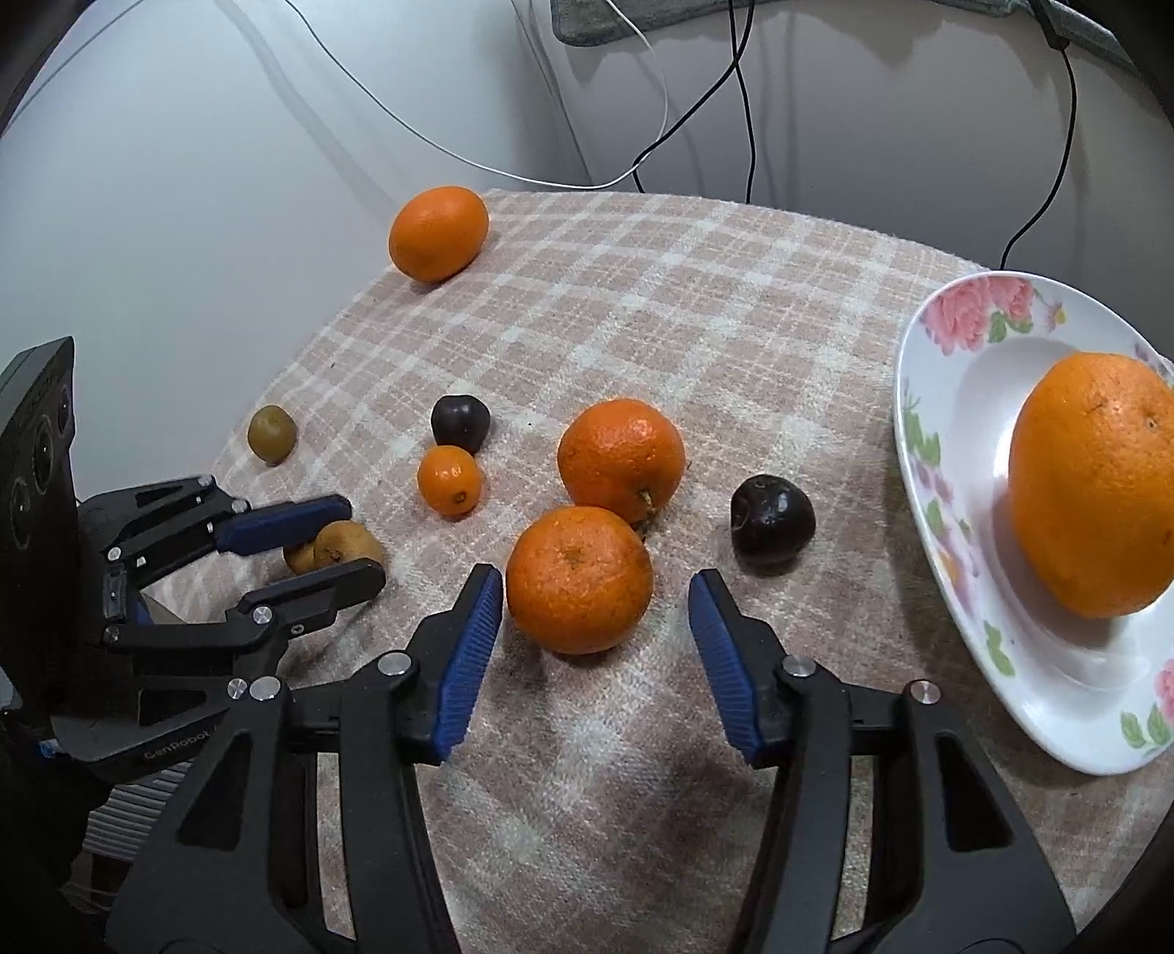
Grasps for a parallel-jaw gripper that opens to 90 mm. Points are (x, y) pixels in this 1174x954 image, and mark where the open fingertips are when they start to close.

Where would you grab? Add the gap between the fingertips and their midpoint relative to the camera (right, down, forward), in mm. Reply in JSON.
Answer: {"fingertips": [[412, 492], [509, 482]], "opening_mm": 44, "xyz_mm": [-50, 9, 164]}

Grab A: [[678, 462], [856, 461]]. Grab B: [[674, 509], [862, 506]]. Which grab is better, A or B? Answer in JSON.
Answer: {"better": "B", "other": "misses"}

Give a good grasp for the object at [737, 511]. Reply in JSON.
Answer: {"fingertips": [[693, 516], [847, 536]]}

